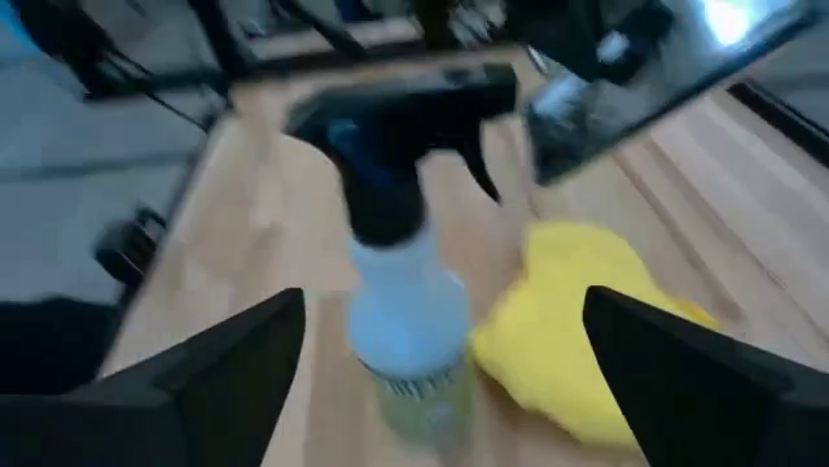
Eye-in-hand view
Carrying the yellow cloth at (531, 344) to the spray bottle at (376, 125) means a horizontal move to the left in the frame.
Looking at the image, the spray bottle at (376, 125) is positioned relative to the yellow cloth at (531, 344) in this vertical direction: up.
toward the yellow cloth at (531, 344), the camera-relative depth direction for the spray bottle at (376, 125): farther
